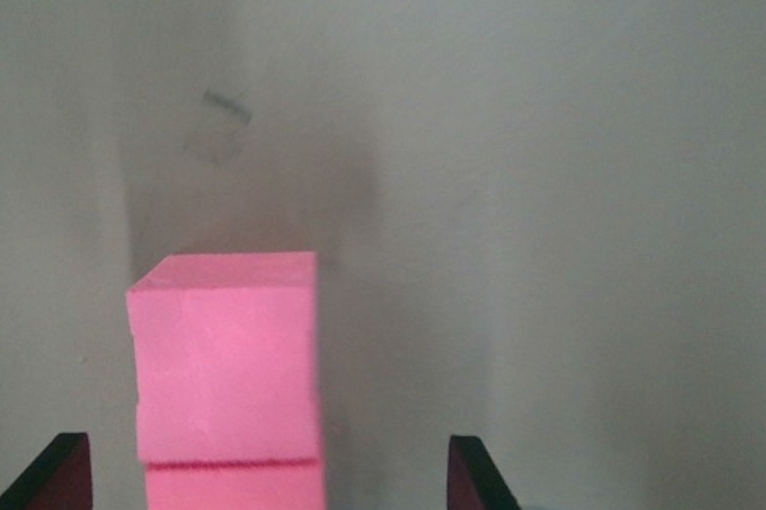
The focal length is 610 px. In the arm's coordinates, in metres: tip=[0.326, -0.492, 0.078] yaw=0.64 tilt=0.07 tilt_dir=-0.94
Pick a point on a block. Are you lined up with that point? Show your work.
Block: at (225, 324)
Spot straight below the gripper: (272, 455)
Offset right in the picture ≈ -0.012 m
Offset up in the picture ≈ 0.039 m
Picture right, in the arm's axes = (cos(yaw), sin(yaw)) = (cos(0.64), sin(0.64)) = (0.802, 0.597)
Picture up, in the arm's axes = (-sin(yaw), cos(yaw)) = (-0.597, 0.802)
Move = offset right * picture right + offset up * picture up = -0.012 * (0.802, 0.597) + 0.039 * (-0.597, 0.802) = (-0.033, 0.024) m
New position = tip + move = (0.326, -0.492) + (-0.033, 0.024) = (0.293, -0.468) m
Distance to move = sqrt((-0.033)^2 + 0.024^2) = 0.041 m
Lined up (within 0.02 m)? 0.041 >= 0.02, so no
